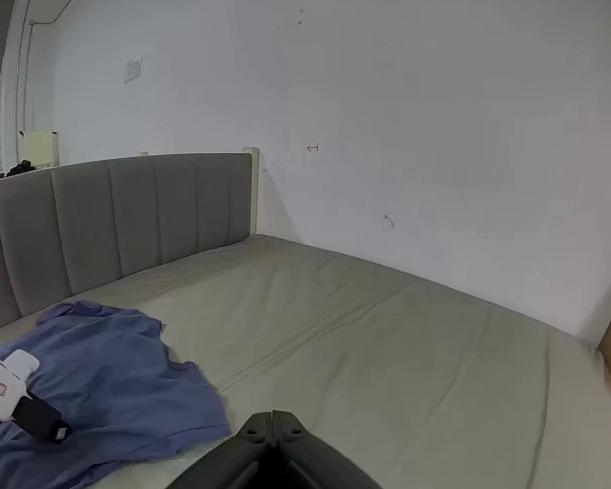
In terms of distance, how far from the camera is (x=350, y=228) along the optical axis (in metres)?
1.091

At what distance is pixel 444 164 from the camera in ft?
2.870

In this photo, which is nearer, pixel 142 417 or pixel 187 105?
pixel 142 417

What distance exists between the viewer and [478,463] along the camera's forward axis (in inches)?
11.38

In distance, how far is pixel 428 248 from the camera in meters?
0.957

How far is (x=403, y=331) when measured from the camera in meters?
0.620

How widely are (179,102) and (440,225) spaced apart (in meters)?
1.420

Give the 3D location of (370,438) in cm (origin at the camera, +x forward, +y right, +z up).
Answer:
(33.6, 10.0, -26.6)

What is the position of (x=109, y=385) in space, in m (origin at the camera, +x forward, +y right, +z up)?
(0.351, -0.318, -0.219)

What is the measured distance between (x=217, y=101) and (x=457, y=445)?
151.4 centimetres

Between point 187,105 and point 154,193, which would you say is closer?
point 154,193

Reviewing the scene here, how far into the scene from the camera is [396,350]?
54.9cm

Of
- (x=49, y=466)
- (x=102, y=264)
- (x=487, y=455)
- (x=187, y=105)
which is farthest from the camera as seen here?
(x=187, y=105)

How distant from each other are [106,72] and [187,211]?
76.50 inches

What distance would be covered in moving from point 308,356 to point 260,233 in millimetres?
854

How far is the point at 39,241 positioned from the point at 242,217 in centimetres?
78.4

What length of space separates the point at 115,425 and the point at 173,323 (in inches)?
11.11

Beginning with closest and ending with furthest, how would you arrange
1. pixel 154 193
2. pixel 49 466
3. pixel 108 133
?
pixel 49 466 → pixel 154 193 → pixel 108 133

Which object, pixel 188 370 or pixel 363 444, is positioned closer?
pixel 363 444

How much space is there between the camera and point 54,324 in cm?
45.0

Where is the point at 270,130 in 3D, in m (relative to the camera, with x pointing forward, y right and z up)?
(1.171, -0.137, 0.488)

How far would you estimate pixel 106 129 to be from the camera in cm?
186.9

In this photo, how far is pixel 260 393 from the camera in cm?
40.0
